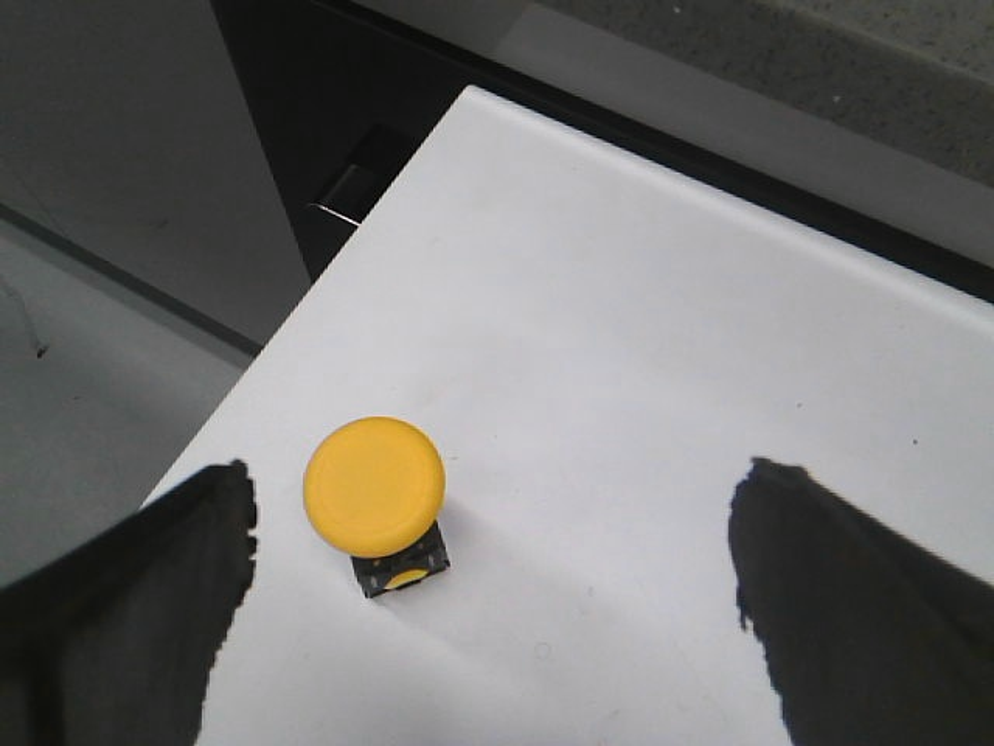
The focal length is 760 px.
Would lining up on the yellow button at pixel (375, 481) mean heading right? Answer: Nope.
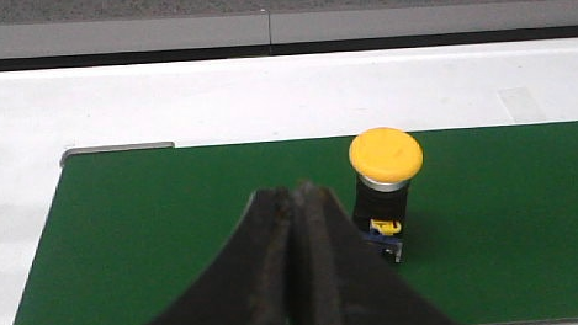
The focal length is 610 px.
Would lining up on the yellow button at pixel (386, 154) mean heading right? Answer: Yep.
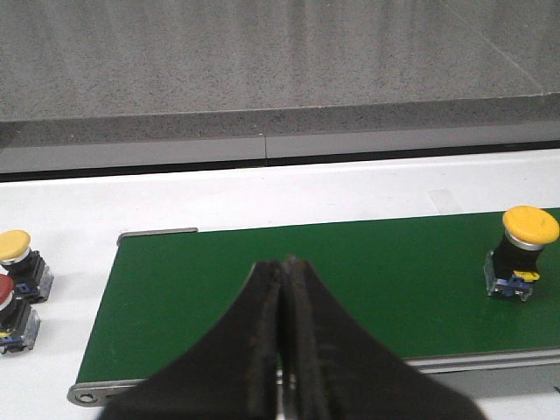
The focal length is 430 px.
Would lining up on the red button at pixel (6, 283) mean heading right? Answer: Nope.
